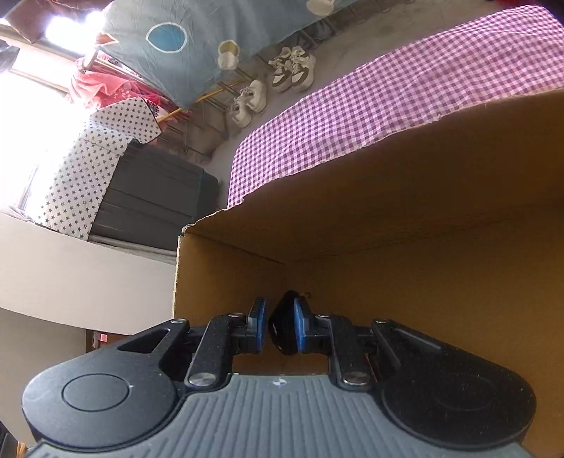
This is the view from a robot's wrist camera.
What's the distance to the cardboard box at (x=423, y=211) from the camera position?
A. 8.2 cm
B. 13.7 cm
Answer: B
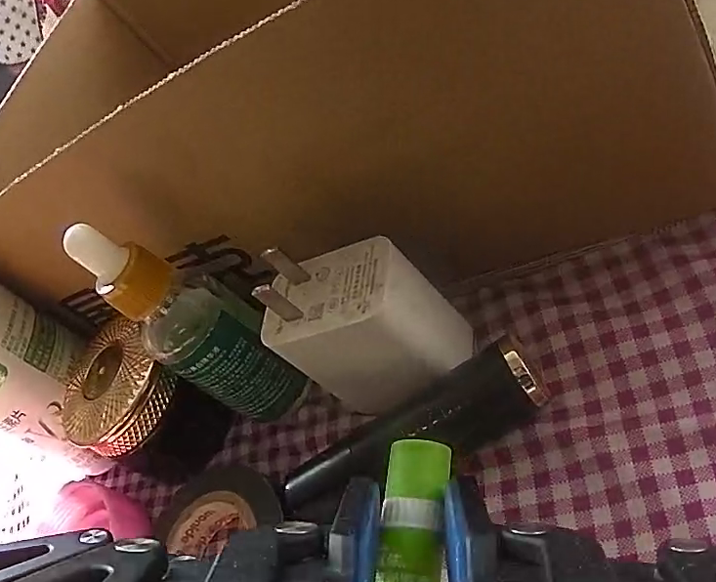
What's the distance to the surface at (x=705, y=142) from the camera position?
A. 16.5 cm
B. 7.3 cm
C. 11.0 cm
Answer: A
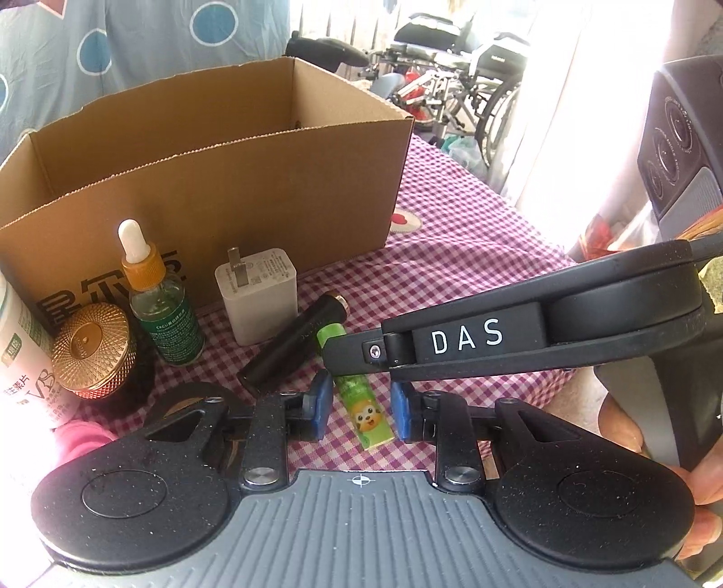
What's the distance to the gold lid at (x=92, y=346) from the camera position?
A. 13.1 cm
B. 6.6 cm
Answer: A
